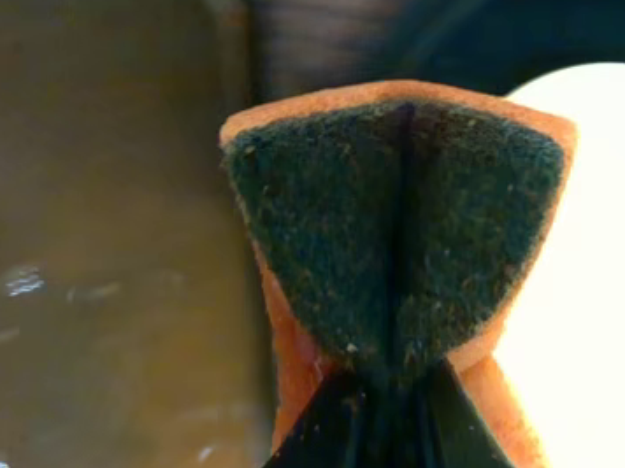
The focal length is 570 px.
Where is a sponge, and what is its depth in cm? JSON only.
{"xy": [397, 176], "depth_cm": 8.5}
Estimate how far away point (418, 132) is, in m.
0.09
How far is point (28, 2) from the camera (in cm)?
20.2
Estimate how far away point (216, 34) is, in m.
0.22
